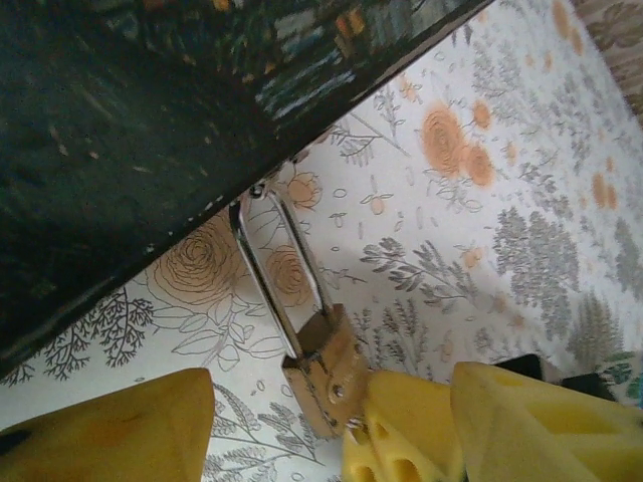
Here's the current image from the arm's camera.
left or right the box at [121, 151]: left
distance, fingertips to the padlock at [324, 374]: 0.018 metres
